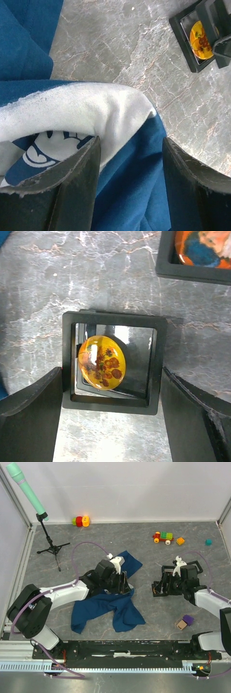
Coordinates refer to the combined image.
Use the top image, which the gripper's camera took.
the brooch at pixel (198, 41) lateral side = right
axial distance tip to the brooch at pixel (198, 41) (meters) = 0.13
